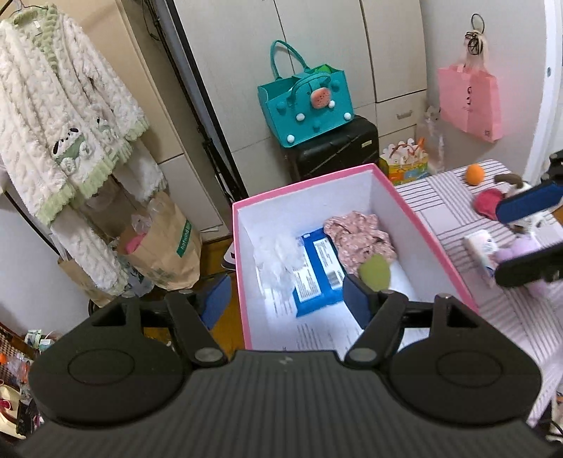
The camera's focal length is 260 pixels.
The depth of the pink box at x=394, y=246 is 34.9 cm.
Looking at the point at x=268, y=227 and the point at x=245, y=249, the one further back is the point at x=268, y=227.
The camera sees the point at x=200, y=202 at a depth of 124.7 cm.
The z-distance from the camera to the point at x=189, y=270 is 102.1 cm.
Looking at the point at x=264, y=317 and the point at x=143, y=30, the one further back is the point at x=143, y=30.
Seen from the camera, the white packet at x=480, y=247 lies at a depth of 30.3 cm.
Straight-line distance, the point at x=245, y=249 to the point at x=264, y=317: 9.1 cm.
